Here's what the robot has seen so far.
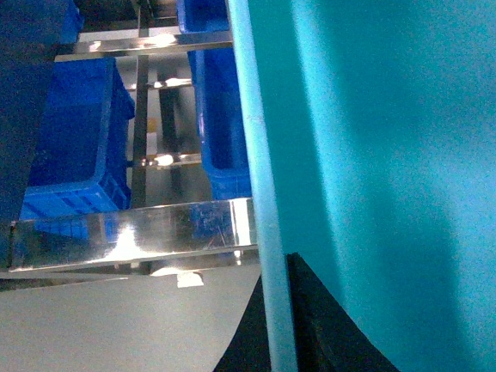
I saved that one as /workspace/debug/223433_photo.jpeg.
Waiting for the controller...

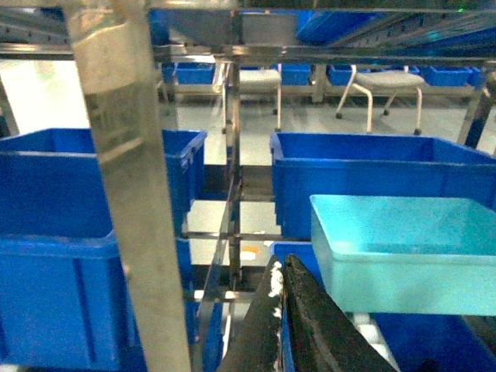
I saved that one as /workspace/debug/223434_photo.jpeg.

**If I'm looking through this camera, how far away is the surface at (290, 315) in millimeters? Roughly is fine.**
93 mm.

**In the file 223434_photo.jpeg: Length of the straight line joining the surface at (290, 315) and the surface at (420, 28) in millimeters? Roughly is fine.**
416 mm.

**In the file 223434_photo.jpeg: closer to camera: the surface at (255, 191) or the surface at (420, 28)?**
The surface at (420, 28).

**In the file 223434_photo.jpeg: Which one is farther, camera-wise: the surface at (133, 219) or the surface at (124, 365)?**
The surface at (124, 365).

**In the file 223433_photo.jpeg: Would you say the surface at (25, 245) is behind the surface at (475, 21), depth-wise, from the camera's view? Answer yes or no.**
Yes.

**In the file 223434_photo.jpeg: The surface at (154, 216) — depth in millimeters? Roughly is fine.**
205 mm.

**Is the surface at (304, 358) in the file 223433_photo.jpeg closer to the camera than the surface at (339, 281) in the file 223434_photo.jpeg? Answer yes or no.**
Yes.

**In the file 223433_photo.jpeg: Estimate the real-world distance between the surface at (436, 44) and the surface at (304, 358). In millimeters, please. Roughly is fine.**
163 mm.

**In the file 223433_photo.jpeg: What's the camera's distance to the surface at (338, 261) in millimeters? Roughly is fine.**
149 mm.

